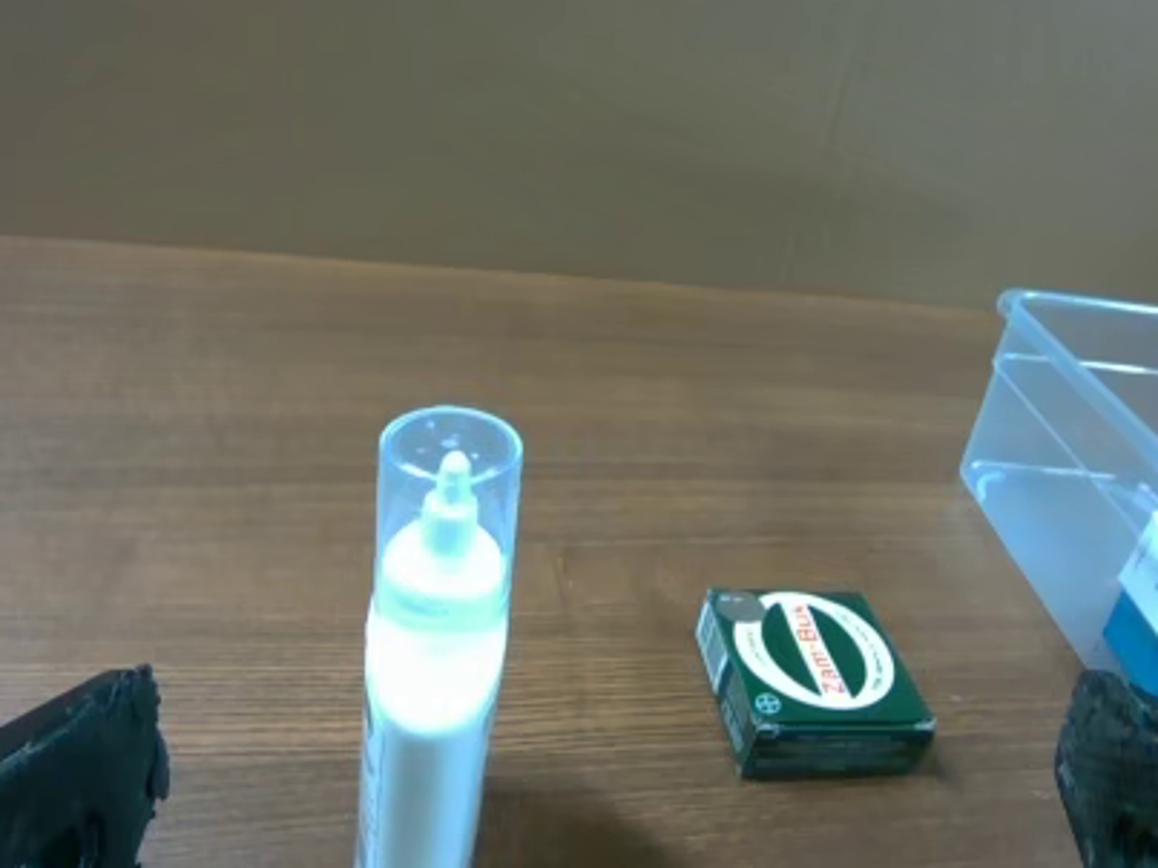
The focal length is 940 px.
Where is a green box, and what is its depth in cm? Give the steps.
Location: (823, 705)
Endpoints: (709, 685), (908, 678)
Apparent span = sqrt((908 - 709)^2 + (685 - 678)^2) = 199 px
Physical span ≈ 6.8 cm
Depth = focal length * physical span / apparent span = 940 * 6.8 / 199 = 32.1 cm
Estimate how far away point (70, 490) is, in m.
0.370
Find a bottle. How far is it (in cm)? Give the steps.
Location: (426, 742)
Endpoints: (367, 651), (502, 662)
Apparent span = sqrt((502 - 367)^2 + (662 - 651)^2) = 135 px
Physical span ≈ 2.7 cm
Depth = focal length * physical span / apparent span = 940 * 2.7 / 135 = 18.8 cm
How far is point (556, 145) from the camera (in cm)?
58.8
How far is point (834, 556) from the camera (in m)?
0.413
